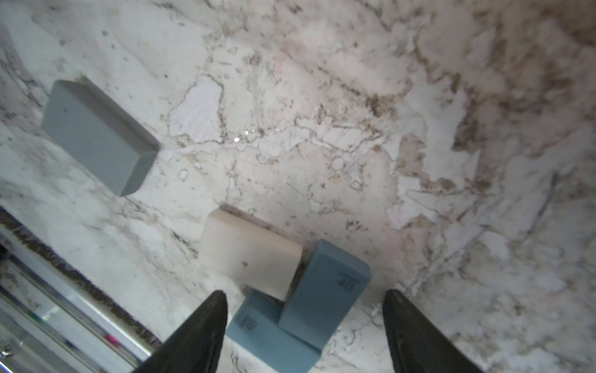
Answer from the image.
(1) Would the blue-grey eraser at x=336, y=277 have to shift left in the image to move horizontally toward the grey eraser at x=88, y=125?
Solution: yes
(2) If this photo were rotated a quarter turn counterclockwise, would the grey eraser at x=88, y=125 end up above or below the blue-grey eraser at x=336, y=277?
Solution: below
